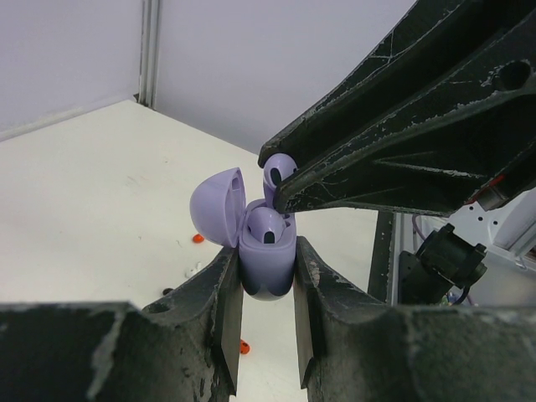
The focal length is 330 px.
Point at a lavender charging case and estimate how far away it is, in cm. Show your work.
Position in the image: (263, 234)
Edge pixels: (195, 227), (295, 227)
Span in pixels = 295 − 195 = 100 px
True span ≈ 3.6 cm
Depth = focal length × true span / span in pixels = 330 × 3.6 / 100 = 11.9 cm
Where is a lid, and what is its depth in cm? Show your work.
Position in the image: (219, 198)
Edge pixels: (217, 173), (217, 244)
Span in pixels = 244 − 173 = 71 px
True span ≈ 2.7 cm
Depth = focal length × true span / span in pixels = 330 × 2.7 / 71 = 12.5 cm
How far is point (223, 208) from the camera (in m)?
0.113
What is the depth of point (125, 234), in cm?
49.6
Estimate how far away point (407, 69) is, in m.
0.111
